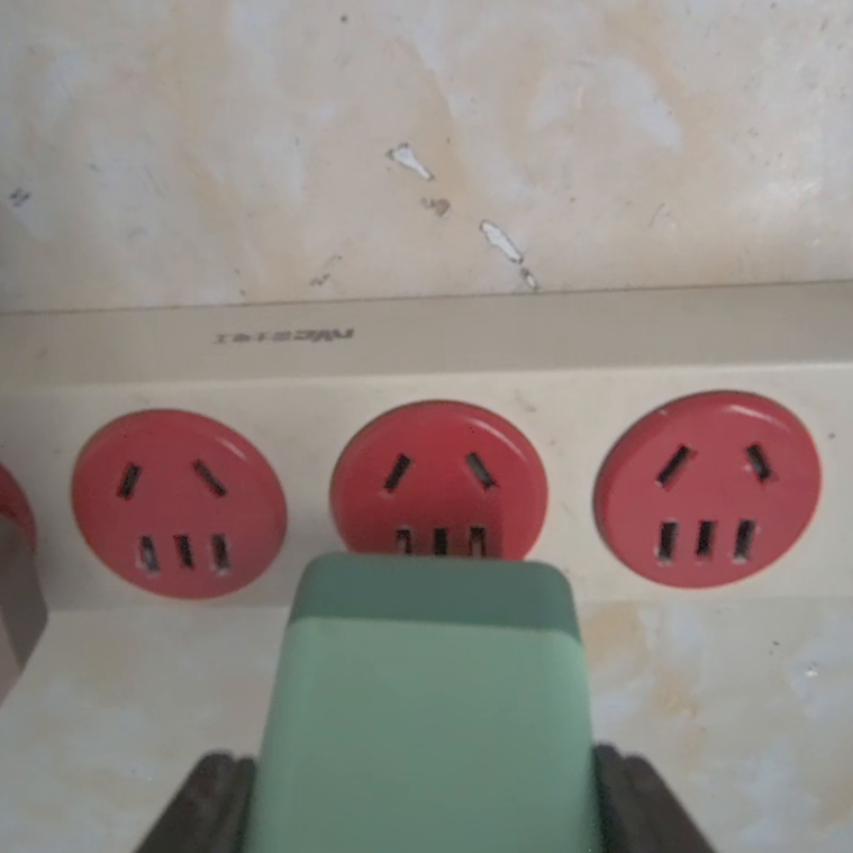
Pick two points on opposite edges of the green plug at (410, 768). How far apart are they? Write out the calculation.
Actual size ≈ 3.7 cm
Opposite edges: (257, 768), (592, 768)
Size in pixels = 592 - 257 = 335 px
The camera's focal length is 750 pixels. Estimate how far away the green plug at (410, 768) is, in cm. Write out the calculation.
Depth = focal length · actual size / size in pixels = 750 · 3.7 / 335 = 8.3 cm
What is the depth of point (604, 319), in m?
0.130
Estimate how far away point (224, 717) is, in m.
0.192
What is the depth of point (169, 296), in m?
0.143
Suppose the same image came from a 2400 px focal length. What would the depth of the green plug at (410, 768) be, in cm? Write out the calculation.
Depth = focal length · actual size / size in pixels = 2400 · 3.7 / 335 = 26.5 cm
